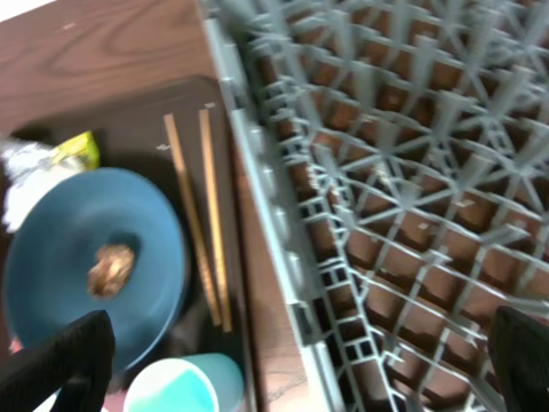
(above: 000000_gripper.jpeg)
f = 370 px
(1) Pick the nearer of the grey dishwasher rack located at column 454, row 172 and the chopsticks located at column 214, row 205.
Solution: The grey dishwasher rack.
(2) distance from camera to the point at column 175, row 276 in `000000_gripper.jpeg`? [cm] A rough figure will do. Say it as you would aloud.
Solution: Thirty-eight centimetres.
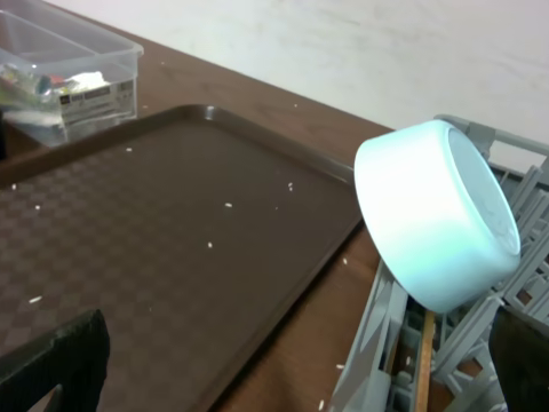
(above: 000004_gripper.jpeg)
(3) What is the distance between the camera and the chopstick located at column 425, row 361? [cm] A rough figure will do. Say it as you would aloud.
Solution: Twenty-five centimetres.
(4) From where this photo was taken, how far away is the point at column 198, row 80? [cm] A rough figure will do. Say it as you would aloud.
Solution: Sixty-five centimetres.
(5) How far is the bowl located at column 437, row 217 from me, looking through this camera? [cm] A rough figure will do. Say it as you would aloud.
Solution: Seventeen centimetres.
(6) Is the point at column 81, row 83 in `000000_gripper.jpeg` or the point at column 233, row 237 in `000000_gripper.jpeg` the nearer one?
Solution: The point at column 233, row 237 in `000000_gripper.jpeg`.
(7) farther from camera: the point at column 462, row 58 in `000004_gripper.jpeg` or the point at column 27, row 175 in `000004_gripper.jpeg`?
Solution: The point at column 462, row 58 in `000004_gripper.jpeg`.
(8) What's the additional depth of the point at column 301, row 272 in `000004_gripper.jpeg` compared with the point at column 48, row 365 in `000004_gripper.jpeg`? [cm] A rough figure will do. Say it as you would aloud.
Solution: Twenty-five centimetres.
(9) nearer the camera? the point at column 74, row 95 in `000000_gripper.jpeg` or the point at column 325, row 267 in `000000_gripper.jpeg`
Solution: The point at column 325, row 267 in `000000_gripper.jpeg`.
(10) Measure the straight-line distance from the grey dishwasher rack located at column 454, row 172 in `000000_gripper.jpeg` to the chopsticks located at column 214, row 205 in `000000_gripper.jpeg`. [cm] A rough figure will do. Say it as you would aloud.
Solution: Twenty-four centimetres.
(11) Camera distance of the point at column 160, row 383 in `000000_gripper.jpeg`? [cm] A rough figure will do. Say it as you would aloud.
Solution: Thirty-one centimetres.
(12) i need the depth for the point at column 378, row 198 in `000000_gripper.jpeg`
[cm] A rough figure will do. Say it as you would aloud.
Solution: Thirty-four centimetres.
